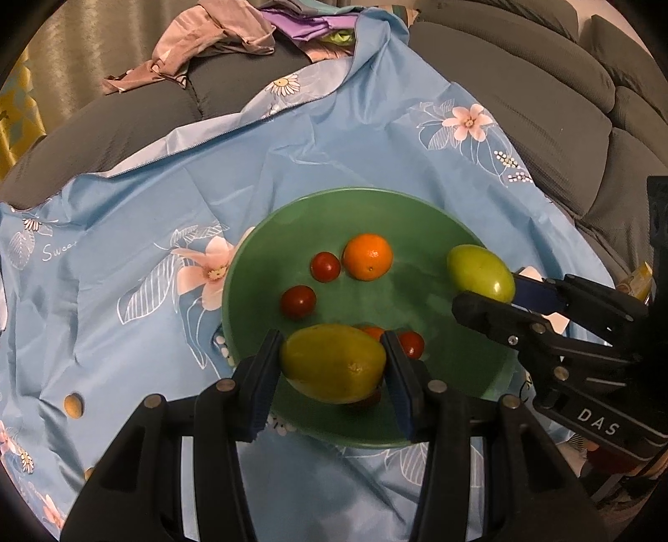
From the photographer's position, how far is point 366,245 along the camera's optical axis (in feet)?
0.753

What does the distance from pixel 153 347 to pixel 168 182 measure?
0.952ft

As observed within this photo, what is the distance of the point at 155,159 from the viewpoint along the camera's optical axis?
0.336 meters

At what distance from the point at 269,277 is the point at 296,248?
0.128 ft

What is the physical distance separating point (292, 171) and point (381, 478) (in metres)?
0.380

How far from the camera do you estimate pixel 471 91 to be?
42.7 centimetres

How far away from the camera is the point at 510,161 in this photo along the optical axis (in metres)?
0.380

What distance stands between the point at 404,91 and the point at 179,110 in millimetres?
491

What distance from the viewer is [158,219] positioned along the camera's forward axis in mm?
297

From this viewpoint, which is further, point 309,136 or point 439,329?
point 309,136

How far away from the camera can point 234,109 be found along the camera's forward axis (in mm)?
399

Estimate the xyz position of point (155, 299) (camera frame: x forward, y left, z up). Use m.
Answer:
(0.210, 0.180, -0.027)

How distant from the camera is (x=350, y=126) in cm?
46.6

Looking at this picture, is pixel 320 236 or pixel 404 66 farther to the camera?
pixel 404 66

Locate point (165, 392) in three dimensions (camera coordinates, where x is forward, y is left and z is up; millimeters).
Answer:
(179, 156, -110)

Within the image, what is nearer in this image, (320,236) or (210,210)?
(320,236)

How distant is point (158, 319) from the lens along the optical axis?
208 millimetres

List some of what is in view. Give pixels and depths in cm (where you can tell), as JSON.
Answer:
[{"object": "light blue flowered cloth", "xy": [334, 138], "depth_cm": 42.9}, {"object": "green bowl", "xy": [246, 267], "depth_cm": 18.2}, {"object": "small tan fruit", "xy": [74, 407]}, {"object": "green fruit", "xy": [479, 273], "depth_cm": 11.6}, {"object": "grey sofa", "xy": [542, 84]}, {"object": "yellow-green fruit", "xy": [332, 364], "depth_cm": 9.1}]
